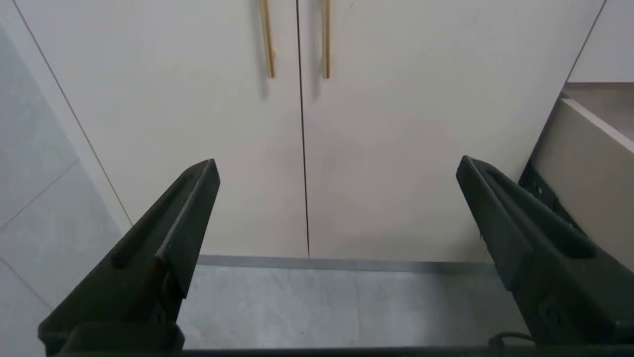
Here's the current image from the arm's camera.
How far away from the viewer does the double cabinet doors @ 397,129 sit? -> roughly 54.5 centimetres
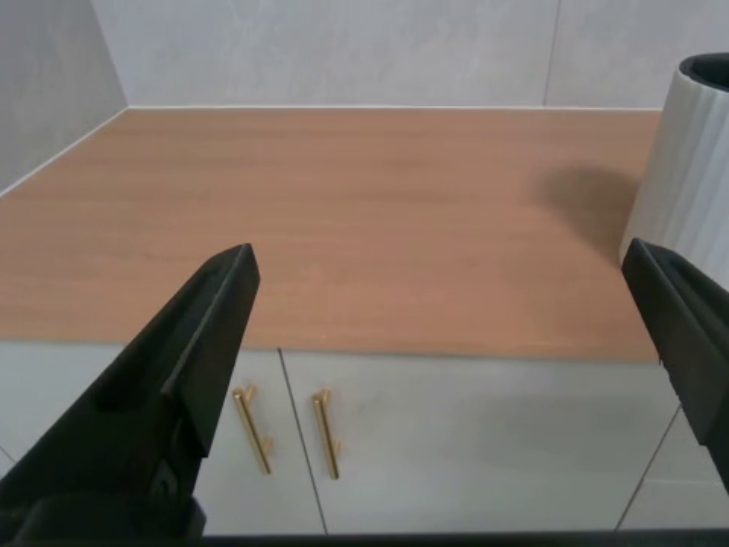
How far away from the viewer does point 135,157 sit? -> roughly 78.2 centimetres
